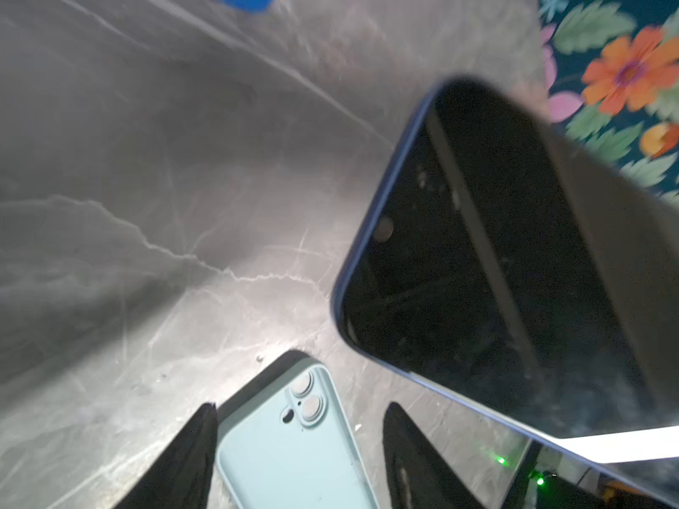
The spot at pixel (325, 82) is how far from the camera, in cm? Digits only.
17.9
Out of the spot at pixel (390, 86) and the spot at pixel (557, 438), which one is the farther away?
spot at pixel (390, 86)
The spot at pixel (415, 473) is how far from the camera, in cm? Digits only.
7.8
What's the distance from my viewpoint to the spot at pixel (64, 271), in cm? Digits only.
9.7
